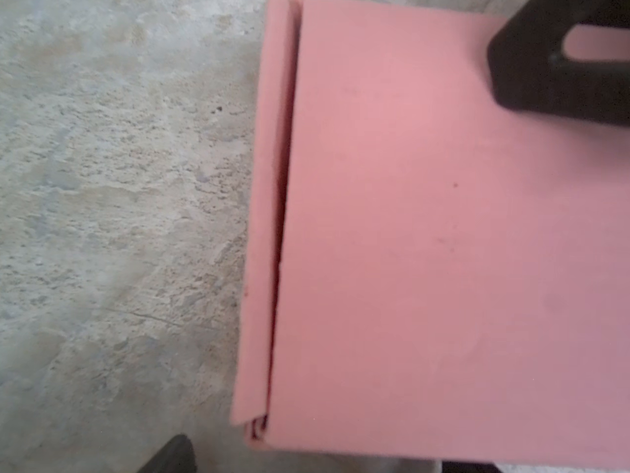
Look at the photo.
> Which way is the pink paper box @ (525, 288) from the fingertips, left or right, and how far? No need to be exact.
5 cm to the right
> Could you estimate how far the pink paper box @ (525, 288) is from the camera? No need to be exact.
8 cm
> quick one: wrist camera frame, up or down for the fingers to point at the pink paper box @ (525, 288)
up
